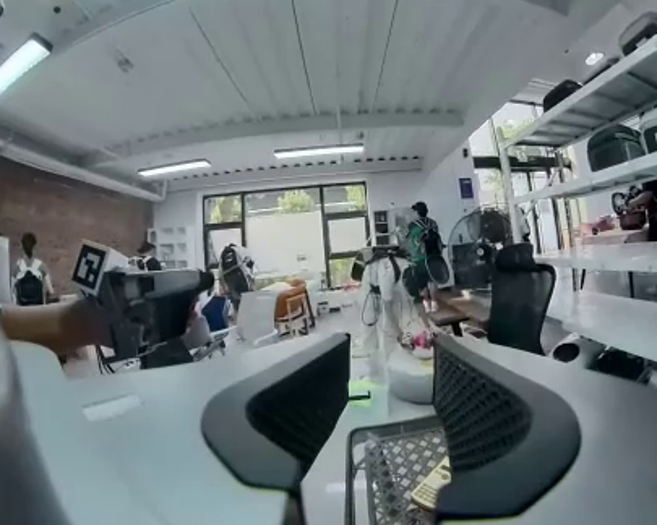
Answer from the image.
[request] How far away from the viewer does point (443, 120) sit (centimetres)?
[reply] The camera is 257.5 cm from point (443, 120).
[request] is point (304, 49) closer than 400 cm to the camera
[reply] Yes
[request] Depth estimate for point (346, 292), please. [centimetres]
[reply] Its depth is about 455.9 cm.
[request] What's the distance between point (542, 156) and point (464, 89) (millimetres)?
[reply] About 5005 mm, straight-line.
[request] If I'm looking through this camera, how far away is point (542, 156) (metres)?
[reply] Point (542, 156) sits about 4.541 m away.
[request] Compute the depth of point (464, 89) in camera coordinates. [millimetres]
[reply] I'd say 2022 mm.
